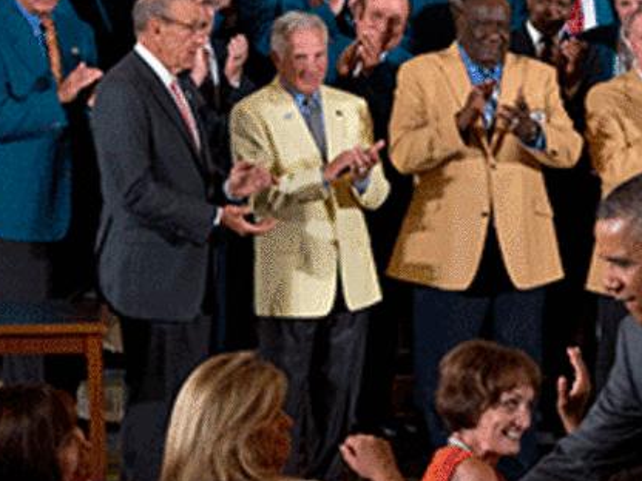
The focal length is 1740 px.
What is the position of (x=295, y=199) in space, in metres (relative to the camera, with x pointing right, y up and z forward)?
(-0.09, 0.15, 6.30)

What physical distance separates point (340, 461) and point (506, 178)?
4.08 ft

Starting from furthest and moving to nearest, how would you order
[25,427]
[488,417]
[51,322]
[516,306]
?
1. [516,306]
2. [51,322]
3. [488,417]
4. [25,427]

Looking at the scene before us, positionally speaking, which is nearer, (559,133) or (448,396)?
(448,396)

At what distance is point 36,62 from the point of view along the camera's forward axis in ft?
21.9

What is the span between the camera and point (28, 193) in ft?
21.9

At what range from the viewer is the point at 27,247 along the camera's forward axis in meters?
6.77

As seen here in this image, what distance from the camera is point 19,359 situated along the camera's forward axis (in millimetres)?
6389

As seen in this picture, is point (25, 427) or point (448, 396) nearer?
point (25, 427)

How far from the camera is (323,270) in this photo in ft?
20.8

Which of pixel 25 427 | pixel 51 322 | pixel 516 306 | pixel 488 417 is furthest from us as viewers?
pixel 516 306

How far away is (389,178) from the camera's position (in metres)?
7.27

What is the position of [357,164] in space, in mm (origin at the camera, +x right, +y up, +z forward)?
(128, 269, 6186)

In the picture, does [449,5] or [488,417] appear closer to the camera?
[488,417]

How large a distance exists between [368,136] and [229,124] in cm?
50

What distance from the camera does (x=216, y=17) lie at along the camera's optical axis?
7046 mm

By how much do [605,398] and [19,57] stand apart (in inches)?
142

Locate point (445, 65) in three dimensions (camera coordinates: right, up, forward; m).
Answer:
(0.46, 0.66, 6.52)

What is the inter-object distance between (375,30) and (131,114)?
1.15m

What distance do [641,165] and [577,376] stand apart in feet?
7.53

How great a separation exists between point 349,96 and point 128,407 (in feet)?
4.48

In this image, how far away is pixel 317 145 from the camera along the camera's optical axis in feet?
20.7

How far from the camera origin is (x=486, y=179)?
6.53 meters
